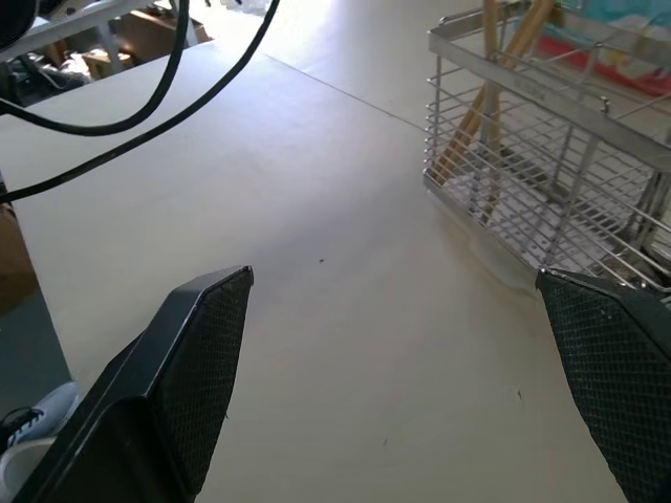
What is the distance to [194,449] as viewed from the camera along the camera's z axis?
0.066 m

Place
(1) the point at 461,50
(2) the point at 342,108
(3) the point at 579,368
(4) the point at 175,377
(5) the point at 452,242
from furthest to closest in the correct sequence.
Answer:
(2) the point at 342,108
(5) the point at 452,242
(1) the point at 461,50
(3) the point at 579,368
(4) the point at 175,377

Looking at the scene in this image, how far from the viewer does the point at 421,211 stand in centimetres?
36.5

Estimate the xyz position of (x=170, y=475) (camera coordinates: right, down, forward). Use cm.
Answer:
(-2.4, 3.4, 6.3)

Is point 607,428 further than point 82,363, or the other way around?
point 82,363

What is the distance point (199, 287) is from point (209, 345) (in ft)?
0.040

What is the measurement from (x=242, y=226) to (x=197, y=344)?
0.318 metres

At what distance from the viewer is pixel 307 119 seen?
0.502m

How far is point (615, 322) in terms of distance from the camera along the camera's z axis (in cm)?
7.2

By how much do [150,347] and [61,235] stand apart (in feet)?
1.339

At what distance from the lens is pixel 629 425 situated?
68mm

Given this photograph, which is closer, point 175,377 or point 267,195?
point 175,377

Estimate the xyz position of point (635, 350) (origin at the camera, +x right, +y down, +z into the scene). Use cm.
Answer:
(5.0, 1.6, 6.7)

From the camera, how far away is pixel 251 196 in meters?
0.408

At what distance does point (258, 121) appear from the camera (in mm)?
510

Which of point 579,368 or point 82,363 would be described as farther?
point 82,363

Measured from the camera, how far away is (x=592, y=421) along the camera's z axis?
78 mm

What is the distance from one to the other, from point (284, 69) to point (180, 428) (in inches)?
24.49

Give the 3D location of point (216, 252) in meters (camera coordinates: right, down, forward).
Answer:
(-0.099, 0.001, 0.358)

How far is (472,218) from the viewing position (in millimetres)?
342

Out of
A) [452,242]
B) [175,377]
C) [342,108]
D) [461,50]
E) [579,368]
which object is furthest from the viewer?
[342,108]

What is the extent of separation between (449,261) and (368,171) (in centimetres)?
14.1
